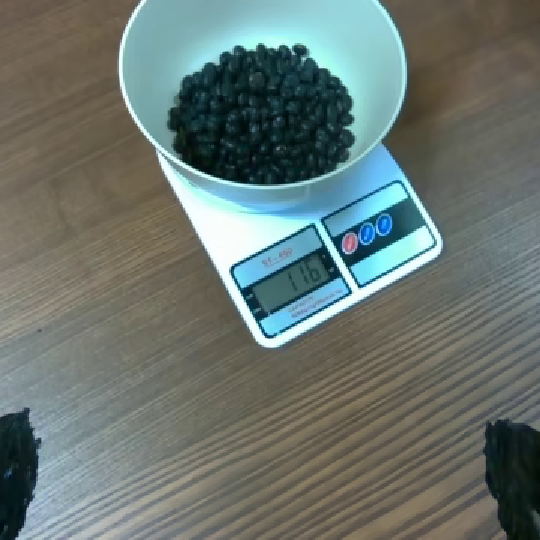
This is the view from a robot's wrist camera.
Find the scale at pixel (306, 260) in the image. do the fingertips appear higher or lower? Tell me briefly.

The fingertips are lower in the image.

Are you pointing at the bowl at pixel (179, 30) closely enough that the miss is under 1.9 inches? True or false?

False

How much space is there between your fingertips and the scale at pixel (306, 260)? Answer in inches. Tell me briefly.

Straight-line range from the fingertips to the scale: 9.6 inches.

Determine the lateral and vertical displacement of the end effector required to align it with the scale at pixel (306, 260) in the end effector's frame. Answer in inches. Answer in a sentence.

To line the gripper up with the scale at pixel (306, 260) in its own frame, it should move 0.9 inches to the right and 2.7 inches down.

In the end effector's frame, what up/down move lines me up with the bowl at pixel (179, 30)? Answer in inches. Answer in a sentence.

In the end effector's frame, the vertical correction needed to align with the bowl at pixel (179, 30) is 2.9 inches up.

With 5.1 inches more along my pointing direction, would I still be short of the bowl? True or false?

True

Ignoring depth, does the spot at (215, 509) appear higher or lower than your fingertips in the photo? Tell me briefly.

In the photo, the spot at (215, 509) appears lower than the fingertips.

